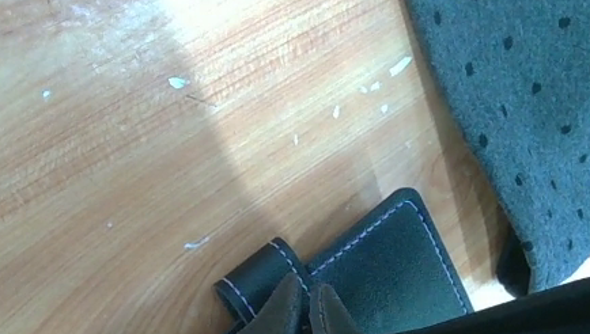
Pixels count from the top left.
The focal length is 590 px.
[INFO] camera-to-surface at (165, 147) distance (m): 0.138
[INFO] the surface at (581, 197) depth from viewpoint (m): 0.235
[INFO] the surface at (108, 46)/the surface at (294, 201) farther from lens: surface at (294, 201)
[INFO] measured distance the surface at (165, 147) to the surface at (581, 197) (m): 0.176
